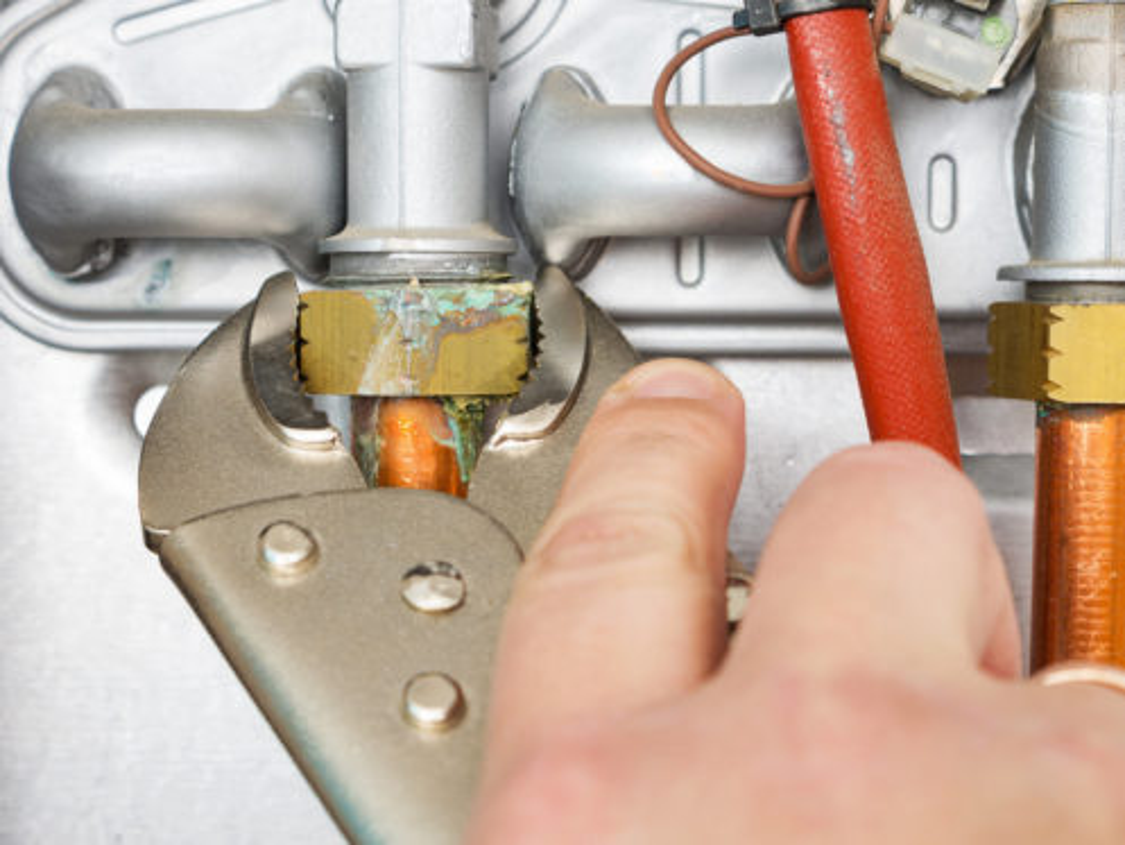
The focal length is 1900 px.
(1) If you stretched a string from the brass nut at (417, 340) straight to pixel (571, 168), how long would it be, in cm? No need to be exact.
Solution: roughly 3 cm
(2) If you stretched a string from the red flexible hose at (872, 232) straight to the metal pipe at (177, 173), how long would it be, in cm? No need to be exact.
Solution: roughly 10 cm
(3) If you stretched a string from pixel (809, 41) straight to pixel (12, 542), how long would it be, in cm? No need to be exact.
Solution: roughly 14 cm
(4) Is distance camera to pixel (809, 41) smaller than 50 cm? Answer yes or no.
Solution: yes
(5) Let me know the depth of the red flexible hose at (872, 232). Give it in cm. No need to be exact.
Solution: 24 cm.
